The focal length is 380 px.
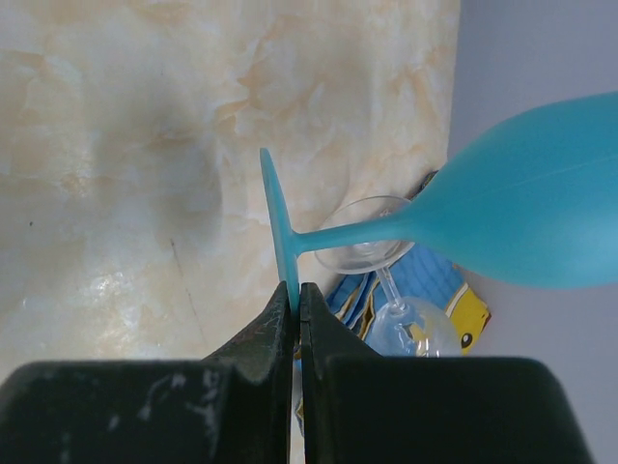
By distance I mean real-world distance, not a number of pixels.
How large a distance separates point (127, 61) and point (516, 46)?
0.343m

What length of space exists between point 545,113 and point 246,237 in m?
0.152

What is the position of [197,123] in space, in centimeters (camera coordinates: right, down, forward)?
(-5.3, -5.3, 17.9)

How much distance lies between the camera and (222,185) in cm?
19.6

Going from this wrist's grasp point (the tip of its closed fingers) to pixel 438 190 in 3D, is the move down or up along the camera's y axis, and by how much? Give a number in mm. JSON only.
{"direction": "up", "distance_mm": 38}

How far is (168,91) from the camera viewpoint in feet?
0.545

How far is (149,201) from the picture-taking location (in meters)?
0.171

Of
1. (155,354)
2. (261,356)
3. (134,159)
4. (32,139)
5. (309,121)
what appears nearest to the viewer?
(261,356)

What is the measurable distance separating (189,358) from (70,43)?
15.4 cm

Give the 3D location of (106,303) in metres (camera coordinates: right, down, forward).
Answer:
(-0.090, 0.030, 0.167)

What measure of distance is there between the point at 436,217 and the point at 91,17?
15.1 centimetres

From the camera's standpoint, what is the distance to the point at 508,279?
0.494 feet

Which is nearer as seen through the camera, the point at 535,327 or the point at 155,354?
the point at 155,354

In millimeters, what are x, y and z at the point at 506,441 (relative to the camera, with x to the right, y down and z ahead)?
(16, 17, 30)

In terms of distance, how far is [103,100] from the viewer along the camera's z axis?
0.149 m

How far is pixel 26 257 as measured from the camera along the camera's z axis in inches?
5.59

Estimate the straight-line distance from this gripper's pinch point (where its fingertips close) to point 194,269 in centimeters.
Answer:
7.2

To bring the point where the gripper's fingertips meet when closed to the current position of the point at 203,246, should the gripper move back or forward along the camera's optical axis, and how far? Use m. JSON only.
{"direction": "forward", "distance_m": 0.047}

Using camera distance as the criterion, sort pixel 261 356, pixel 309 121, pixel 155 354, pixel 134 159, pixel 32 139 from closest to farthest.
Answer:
1. pixel 261 356
2. pixel 32 139
3. pixel 134 159
4. pixel 155 354
5. pixel 309 121

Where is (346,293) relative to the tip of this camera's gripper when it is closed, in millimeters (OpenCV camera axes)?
(30, 21, 121)

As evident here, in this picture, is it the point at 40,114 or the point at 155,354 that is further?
the point at 155,354

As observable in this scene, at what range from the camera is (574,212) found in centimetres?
12.8

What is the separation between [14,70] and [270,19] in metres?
0.118

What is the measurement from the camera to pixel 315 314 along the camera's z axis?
0.104 m

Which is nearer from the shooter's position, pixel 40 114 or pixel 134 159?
pixel 40 114

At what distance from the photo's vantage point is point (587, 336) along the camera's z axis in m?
0.363

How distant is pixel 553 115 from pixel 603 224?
44mm
